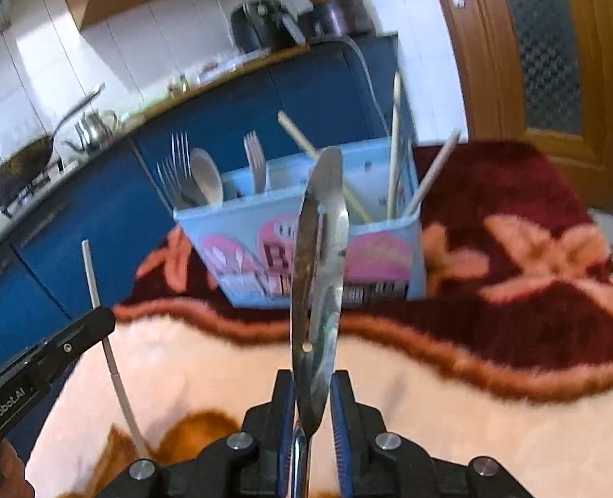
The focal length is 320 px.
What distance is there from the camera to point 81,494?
16.7cm

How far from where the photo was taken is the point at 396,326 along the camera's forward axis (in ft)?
0.71

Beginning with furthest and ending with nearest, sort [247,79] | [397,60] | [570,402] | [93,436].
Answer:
[397,60], [247,79], [93,436], [570,402]

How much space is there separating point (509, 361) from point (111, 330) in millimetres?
251

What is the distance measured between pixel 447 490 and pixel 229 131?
92.8cm

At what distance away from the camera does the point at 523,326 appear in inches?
6.96

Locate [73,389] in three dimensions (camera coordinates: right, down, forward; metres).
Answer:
(-0.281, 0.154, 0.283)

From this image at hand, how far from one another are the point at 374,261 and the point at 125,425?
0.833ft

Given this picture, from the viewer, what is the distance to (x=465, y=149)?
16.52 inches

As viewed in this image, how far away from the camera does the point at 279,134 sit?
3.217 feet

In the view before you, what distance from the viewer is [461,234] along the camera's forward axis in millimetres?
275

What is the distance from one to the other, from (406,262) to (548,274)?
0.436 ft

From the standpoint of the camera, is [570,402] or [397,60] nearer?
[570,402]

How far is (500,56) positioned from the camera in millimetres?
931

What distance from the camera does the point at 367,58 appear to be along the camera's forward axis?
117.8 cm

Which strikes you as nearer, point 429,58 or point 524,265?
point 524,265

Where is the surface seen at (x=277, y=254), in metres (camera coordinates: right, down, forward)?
(-0.022, 0.004, 0.241)

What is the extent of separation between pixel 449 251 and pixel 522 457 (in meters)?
0.19

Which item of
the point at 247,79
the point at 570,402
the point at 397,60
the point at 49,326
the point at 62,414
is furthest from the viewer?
the point at 397,60

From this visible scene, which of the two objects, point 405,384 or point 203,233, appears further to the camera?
point 203,233

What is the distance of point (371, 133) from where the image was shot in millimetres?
1295

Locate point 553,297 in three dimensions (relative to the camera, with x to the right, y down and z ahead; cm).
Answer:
(17.9, 2.8, 18.2)

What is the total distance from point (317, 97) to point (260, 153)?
36.41 inches
